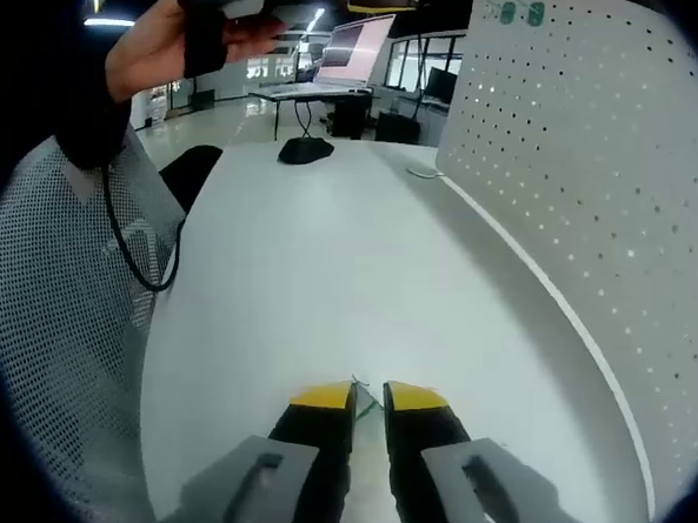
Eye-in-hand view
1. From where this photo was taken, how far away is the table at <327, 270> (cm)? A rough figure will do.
20
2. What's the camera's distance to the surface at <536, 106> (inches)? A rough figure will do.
7
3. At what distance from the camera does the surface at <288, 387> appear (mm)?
130
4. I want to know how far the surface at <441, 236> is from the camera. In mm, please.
261
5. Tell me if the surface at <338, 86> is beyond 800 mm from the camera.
no
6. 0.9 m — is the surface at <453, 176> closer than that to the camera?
yes
